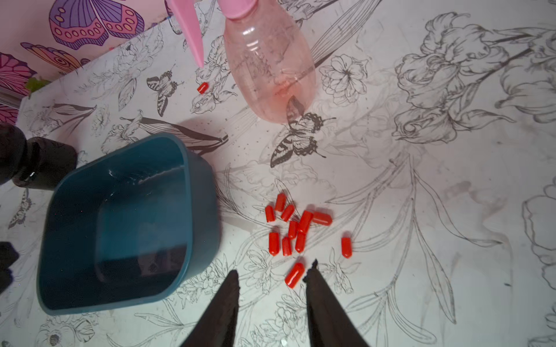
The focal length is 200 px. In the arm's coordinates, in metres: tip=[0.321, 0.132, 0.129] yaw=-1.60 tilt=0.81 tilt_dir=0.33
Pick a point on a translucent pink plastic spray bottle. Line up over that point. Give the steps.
Translucent pink plastic spray bottle: at (271, 63)
Where the gripper would land: (313, 255)
Error right in the picture ≈ -0.015 m
Error up in the picture ≈ 0.153 m
Picture right, in the arm's axes = (cos(yaw), sin(yaw)) = (cos(-1.60), sin(-1.60)) = (-0.029, -1.000)
Picture up, in the arm's axes = (-sin(yaw), cos(yaw)) = (1.000, -0.029)
Move = error right × picture right + error up × picture up = -0.015 × (-0.029, -1.000) + 0.153 × (1.000, -0.029) = (0.153, 0.011) m
Goal = tip + move = (0.321, 0.132) + (0.153, 0.011) = (0.474, 0.143) m
Length of the move = √(0.153² + 0.011²) = 0.153 m
Lined up to begin with (within 0.02 m)? 0.153 ≥ 0.02, so no
